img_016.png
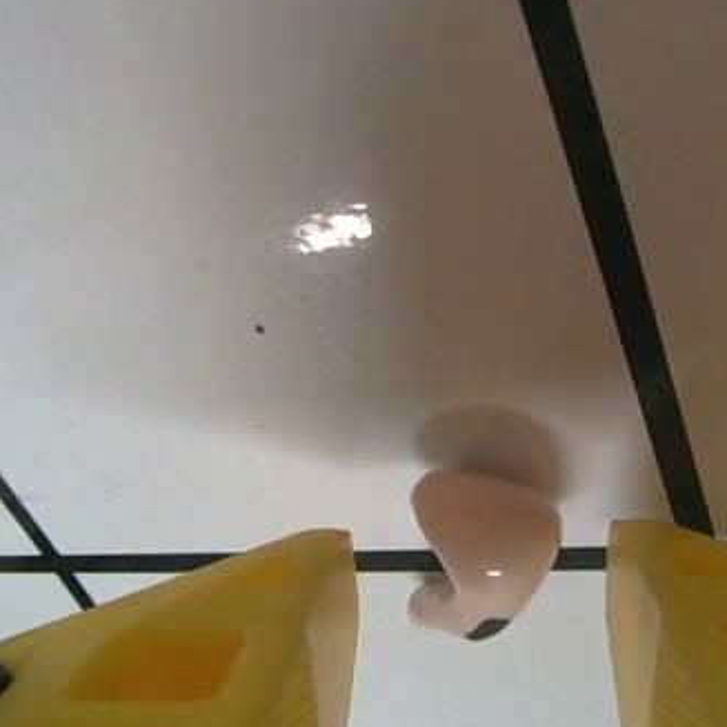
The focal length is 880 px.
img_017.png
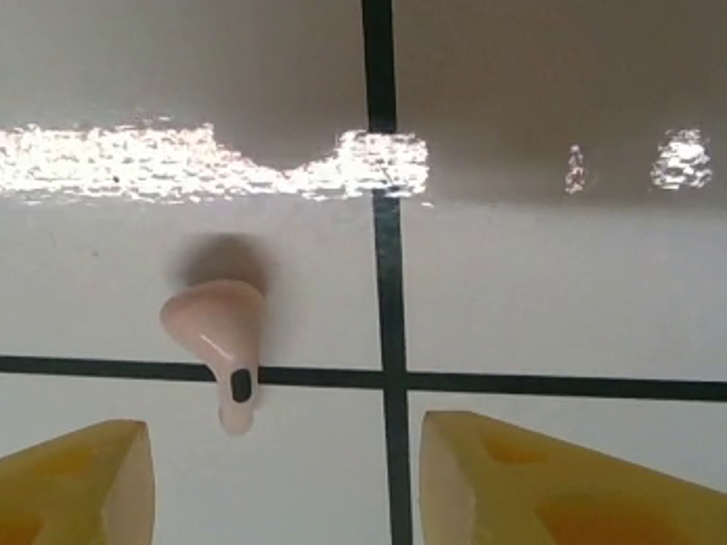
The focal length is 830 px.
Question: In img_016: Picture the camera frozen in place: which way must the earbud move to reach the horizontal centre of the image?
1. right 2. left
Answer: 2.

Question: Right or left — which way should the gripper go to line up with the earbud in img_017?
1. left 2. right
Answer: 1.

